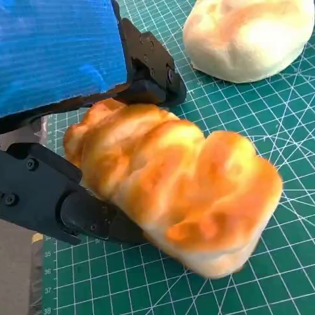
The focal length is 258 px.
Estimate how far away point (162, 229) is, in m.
0.101
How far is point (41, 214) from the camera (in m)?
0.081
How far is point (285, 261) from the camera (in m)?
0.111
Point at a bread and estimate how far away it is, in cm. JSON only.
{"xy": [174, 177], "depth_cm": 10.2}
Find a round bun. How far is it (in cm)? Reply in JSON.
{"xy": [249, 35], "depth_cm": 14.7}
